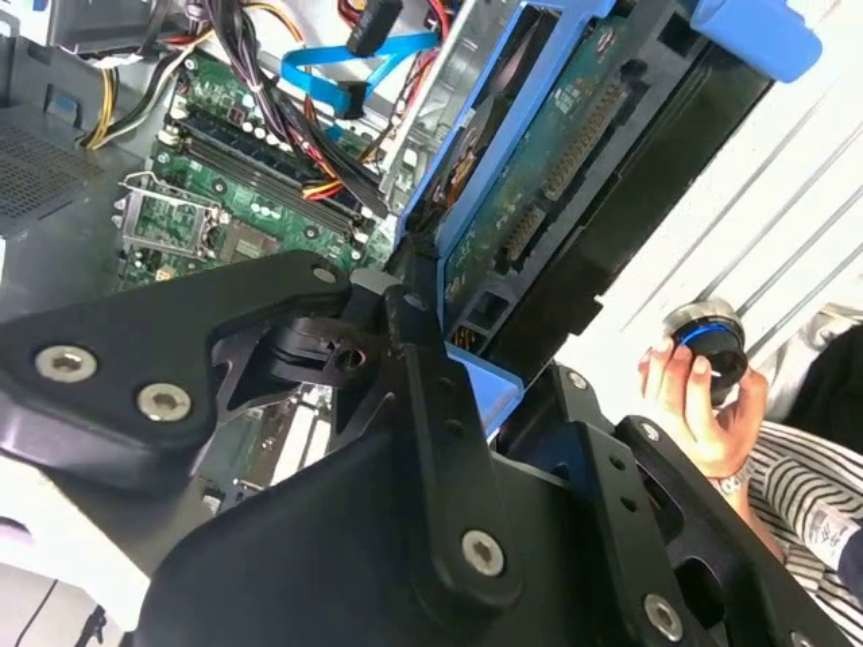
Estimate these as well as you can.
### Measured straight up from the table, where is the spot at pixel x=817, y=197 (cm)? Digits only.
0.0

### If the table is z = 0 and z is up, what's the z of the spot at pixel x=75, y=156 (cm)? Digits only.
3.9

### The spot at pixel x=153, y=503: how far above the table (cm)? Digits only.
36.1

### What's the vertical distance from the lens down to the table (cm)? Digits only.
40.4

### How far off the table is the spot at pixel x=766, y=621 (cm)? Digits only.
36.0

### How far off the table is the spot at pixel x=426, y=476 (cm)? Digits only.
35.6

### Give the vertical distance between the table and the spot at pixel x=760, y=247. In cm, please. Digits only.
0.0

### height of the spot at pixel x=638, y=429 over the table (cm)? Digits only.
31.7

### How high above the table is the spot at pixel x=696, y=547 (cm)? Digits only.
34.3

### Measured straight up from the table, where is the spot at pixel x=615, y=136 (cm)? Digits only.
29.9

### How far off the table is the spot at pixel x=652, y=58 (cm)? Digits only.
30.0

